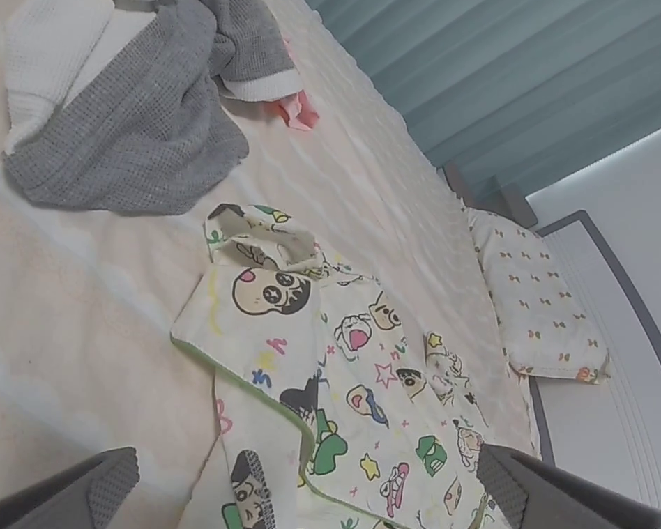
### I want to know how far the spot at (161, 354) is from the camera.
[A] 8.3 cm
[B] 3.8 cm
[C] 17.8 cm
[C] 17.8 cm

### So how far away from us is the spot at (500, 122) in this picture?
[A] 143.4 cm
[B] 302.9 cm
[A] 143.4 cm

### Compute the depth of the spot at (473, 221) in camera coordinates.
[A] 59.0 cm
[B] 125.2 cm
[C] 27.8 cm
[B] 125.2 cm

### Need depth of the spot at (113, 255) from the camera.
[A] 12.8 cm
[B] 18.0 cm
[B] 18.0 cm

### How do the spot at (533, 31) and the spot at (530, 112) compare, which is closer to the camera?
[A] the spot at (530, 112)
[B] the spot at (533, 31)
[B] the spot at (533, 31)

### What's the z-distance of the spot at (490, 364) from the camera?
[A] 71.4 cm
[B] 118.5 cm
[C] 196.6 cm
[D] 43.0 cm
[A] 71.4 cm

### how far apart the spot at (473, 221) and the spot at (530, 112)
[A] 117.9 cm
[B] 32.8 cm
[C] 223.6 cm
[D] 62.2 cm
[D] 62.2 cm

